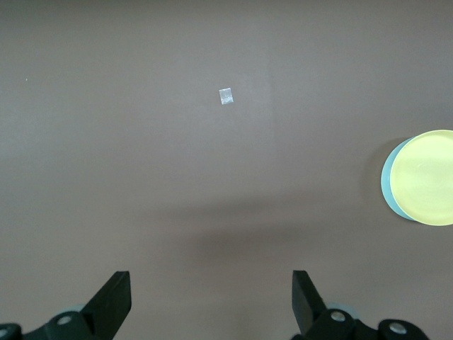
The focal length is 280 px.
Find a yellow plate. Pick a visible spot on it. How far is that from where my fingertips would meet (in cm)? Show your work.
Where the fingertips would meet: pixel (211, 276), depth ≈ 16.4 cm
Yellow plate: pixel (422, 169), depth ≈ 54.3 cm
Forward = object depth - fingertip depth = 54.3 - 16.4 = 37.9 cm
Right of the fingertips ≈ 39.6 cm
Down from the fingertips ≈ -6.9 cm
Total distance = sqrt(forward^2 + right^2 + down^2) = sqrt(37.9^2 + 39.6^2 + (-6.9)^2) = 55.2 cm
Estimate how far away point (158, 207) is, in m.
0.59
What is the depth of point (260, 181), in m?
0.58
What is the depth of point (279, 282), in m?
0.60
